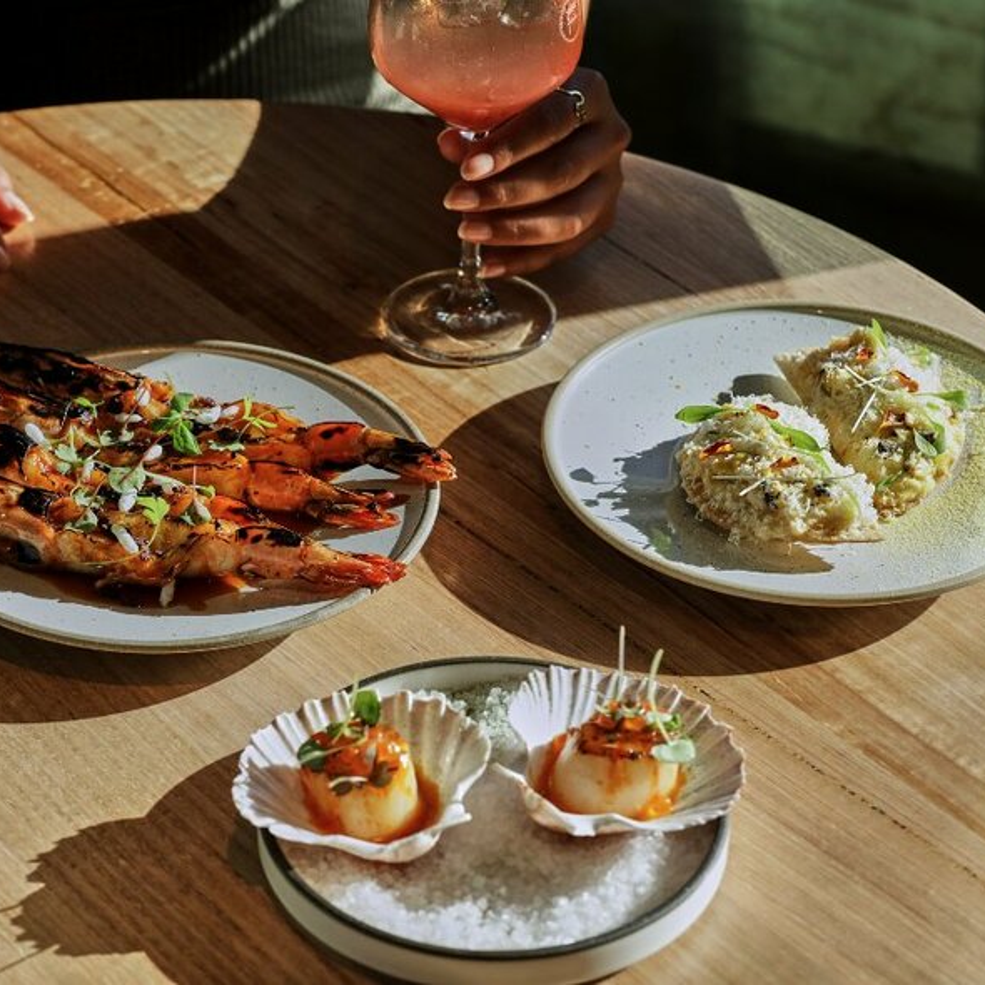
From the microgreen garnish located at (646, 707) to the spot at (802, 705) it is 0.091 metres.
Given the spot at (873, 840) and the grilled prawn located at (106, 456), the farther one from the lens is the grilled prawn located at (106, 456).
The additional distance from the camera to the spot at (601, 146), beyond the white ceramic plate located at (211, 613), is 0.243 metres.
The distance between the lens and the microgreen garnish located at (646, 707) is 0.827 metres.
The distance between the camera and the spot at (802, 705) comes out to 0.894 metres.
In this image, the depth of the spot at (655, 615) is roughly 0.936 metres.
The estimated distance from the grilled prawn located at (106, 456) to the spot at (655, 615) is 0.216 metres.
